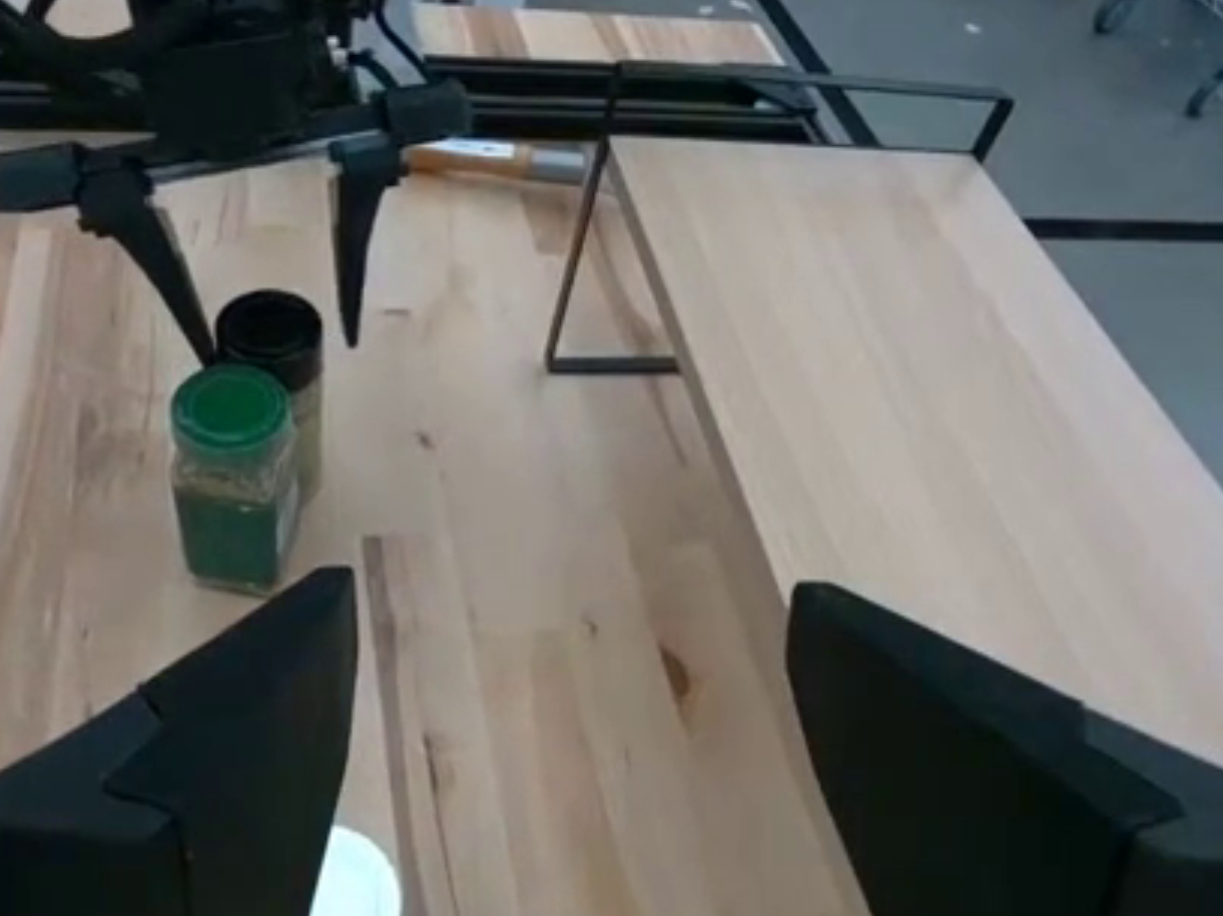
### The round green lid gets reached by a sideways scan starting at the image centre if the scan goes which way, left or right?
Left

### Should a rope on the round green lid be pulled rightwards to centre it in the frame?
Yes

### Is the green-lidded oregano jar at (232, 470) closest to the left or right edge of the photo?
Left

